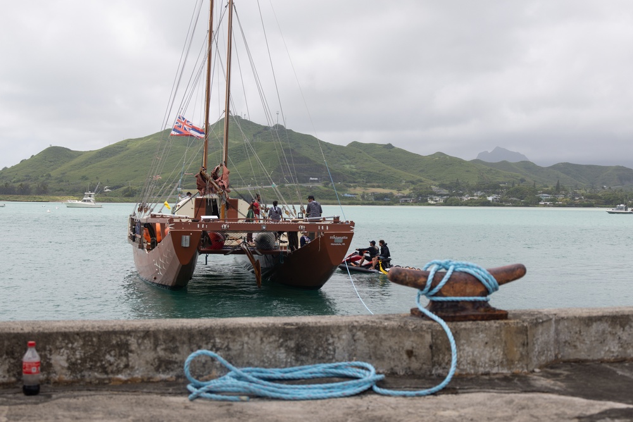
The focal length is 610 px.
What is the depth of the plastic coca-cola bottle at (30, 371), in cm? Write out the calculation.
Edges: (31, 340), (31, 395)
Actual span ≈ 37.6 cm
Span in pixels = 395 - 340 = 55 px
Depth = focal length × actual span / span in pixels = 610 × 37.6 / 55 = 417.0 cm
